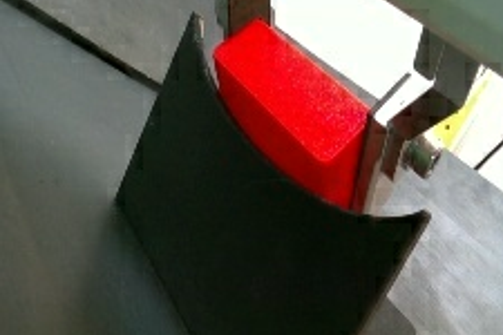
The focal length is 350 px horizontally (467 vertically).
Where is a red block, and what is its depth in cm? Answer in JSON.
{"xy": [305, 123], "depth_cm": 15.4}
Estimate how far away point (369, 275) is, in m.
0.098
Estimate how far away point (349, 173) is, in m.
0.155
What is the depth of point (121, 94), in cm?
29.9
